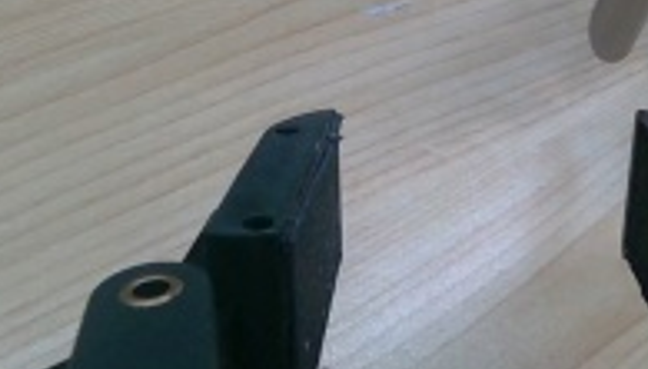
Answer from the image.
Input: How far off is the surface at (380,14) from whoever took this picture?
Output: It's about 220 millimeters away.
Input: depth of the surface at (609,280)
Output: I'd say 156 millimeters.
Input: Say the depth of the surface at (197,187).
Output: Looks like 171 millimeters.
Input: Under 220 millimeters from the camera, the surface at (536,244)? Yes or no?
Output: yes
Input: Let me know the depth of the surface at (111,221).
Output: Depth: 164 millimeters.
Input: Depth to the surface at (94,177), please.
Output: Around 172 millimeters.
